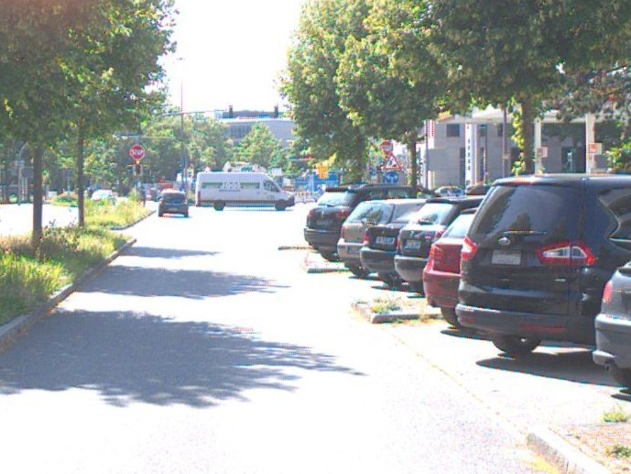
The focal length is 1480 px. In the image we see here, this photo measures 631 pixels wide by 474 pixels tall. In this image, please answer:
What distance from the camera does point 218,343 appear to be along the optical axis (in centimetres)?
1446

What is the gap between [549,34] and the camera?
64.6 ft

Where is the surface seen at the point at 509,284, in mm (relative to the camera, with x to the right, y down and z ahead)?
(1770, 413, 13569)

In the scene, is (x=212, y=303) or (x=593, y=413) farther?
(x=212, y=303)

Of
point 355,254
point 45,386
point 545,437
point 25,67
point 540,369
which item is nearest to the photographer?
point 545,437

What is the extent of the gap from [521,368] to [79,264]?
12.9 m

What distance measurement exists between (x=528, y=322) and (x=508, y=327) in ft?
4.57

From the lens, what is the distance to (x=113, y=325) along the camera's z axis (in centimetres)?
1618

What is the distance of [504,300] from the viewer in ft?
44.6

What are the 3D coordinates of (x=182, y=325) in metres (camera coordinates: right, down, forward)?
(-1.48, 0.93, 16.44)

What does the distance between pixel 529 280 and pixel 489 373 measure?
1.37 m

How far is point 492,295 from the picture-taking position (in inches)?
542

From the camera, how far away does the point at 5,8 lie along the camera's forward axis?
18.1 meters

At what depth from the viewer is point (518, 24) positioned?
19.2 metres

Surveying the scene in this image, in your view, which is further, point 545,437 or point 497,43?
point 497,43

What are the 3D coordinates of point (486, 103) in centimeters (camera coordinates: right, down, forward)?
(242, -181, 2093)

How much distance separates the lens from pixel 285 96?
43060 mm

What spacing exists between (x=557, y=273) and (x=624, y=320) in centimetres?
170

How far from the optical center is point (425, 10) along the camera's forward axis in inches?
797

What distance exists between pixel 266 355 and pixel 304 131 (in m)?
29.4

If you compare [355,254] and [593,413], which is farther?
[355,254]

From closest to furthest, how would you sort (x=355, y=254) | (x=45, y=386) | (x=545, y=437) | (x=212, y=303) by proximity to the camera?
1. (x=545, y=437)
2. (x=45, y=386)
3. (x=212, y=303)
4. (x=355, y=254)

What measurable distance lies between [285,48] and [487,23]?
2280cm
